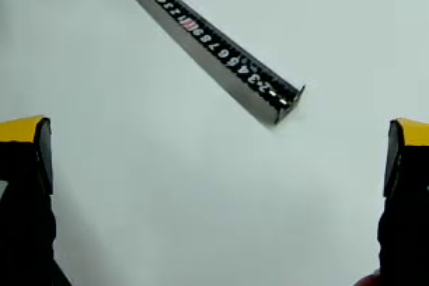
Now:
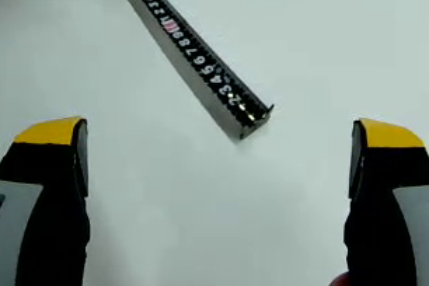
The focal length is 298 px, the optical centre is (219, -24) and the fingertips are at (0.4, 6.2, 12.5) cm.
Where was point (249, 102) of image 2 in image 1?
[279, 87]
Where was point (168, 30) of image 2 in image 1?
[188, 28]
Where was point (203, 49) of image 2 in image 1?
[226, 43]
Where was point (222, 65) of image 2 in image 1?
[247, 56]
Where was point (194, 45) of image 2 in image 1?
[215, 40]
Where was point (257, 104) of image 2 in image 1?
[287, 88]
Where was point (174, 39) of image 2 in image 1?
[195, 36]
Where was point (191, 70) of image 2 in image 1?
[216, 64]
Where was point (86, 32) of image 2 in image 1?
[101, 39]
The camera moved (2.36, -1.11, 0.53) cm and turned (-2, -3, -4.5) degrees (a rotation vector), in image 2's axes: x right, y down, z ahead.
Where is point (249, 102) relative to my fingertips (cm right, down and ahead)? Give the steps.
In image 1: (279, 87)
Lens distortion: significant, but it mostly cancels in the depth
Corrected for the turn = (279, 87) rotated by (2, 3, 4.5) degrees = (286, 81)
Parallax in x = 286 - 249 = 37 px
Pixels from centre = 286 - 219 = 67 px
Depth = (focal length × move right - pixels from centre × move ahead) / parallax = (298 × 2.36 - 67 × 0.53) / 37 = (703.28 - 35.51) / 37 = 667.77 / 37 = 18.0 cm
Right of the camera ≈ 1.9 cm
Down from the camera ≈ 8.2 cm
Offset = (right, down, depth) - fingertips = (1.9, 8.2, 18.0) - (0.4, 6.2, 12.5) = (1.5, 2.0, 5.5) cm
Between the fingers? no
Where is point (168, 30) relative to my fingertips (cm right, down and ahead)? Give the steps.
In image 1: (188, 28)
Lens distortion: small
Corrected for the turn = (188, 28) rotated by (2, 3, 4.5) degrees = (200, 15)
Parallax in x = 200 - 168 = 32 px
Pixels from centre = 200 - 219 = -19 px
Depth = (focal length × move right - pixels from centre × move ahead) / parallax = (298 × 2.36 - (-19) × 0.53) / 32 = (703.28 - (-10.07)) / 32 = 713.35 / 32 = 22.3 cm
Right of the camera = (x - centre x) × depth / focal length = (168 - 219) × 22.3 / 298 = -3.8 cm
Down from the camera = (y - centre y) × depth / focal length = (30 - (-24)) × 22.3 / 298 = 4.0 cm
Offset = (right, down, depth) - fingertips = (-3.8, 4.0, 22.3) - (0.4, 6.2, 12.5) = (-4.2, -2.2, 9.8) cm
Between the fingers? no
